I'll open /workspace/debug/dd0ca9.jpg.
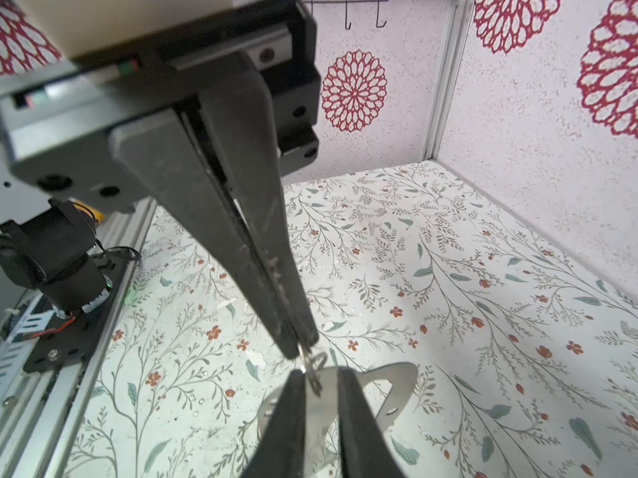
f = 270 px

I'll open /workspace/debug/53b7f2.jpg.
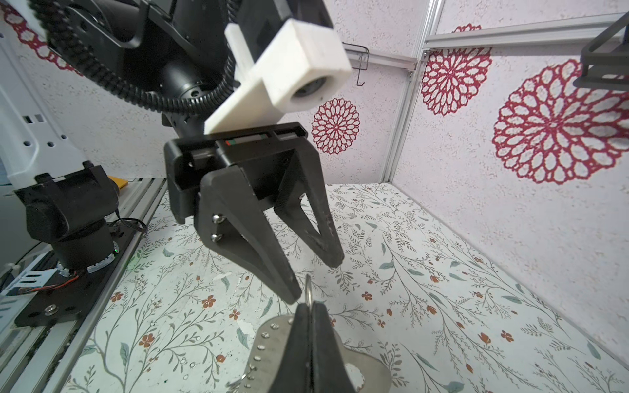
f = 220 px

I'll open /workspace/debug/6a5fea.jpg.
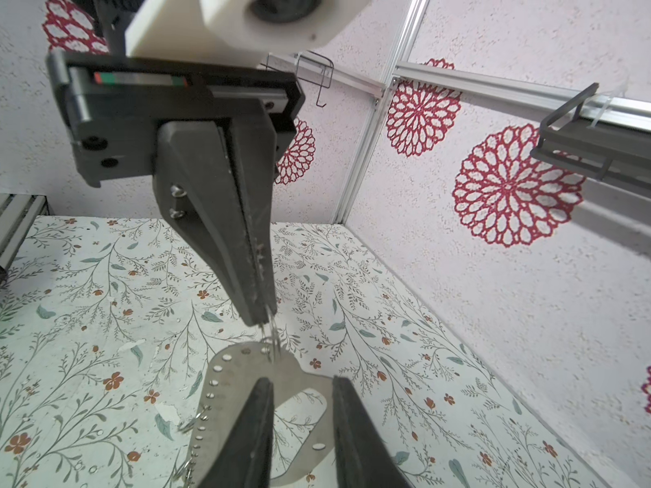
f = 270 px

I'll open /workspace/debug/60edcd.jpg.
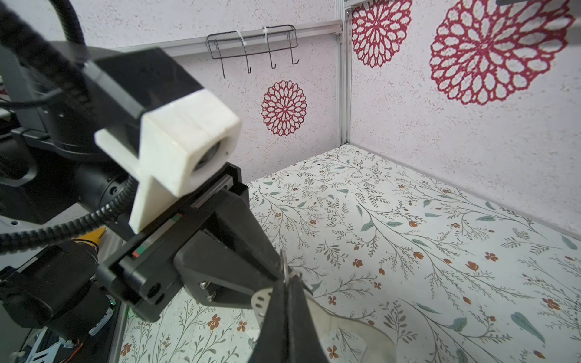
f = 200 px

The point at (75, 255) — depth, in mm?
about 284 mm
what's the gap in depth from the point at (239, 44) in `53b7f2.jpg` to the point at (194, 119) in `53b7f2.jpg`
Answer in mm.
about 55 mm
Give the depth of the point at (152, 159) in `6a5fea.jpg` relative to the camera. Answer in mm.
about 112 mm
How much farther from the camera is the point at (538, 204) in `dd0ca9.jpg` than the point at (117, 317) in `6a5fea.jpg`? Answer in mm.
167 mm
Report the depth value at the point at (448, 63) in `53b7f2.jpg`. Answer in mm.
about 618 mm
